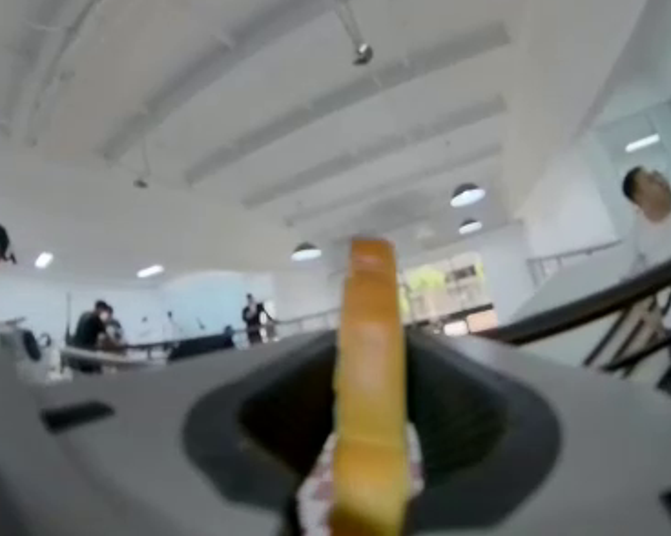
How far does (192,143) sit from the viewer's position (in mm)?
3752

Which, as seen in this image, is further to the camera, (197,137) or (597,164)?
(197,137)

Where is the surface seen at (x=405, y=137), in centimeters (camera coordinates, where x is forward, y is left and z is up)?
(429.8, -121.5, 225.4)

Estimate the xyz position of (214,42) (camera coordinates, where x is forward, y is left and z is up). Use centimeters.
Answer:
(204.6, 129.7, 212.6)

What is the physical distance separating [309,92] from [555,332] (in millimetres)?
3651

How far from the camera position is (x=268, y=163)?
463.1 centimetres

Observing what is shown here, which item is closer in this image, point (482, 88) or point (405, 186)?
point (482, 88)

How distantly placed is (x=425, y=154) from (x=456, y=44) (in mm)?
2471

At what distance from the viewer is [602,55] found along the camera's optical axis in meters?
1.005

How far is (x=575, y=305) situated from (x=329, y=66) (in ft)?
11.096

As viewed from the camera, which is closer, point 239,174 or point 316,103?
point 316,103

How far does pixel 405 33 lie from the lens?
89.42 inches

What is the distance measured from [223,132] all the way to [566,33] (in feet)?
14.378

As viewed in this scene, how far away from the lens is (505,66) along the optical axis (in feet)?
8.960

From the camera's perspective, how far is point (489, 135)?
172.14 inches

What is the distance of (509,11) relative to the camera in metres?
1.855

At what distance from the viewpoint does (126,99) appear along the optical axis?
2.496 m
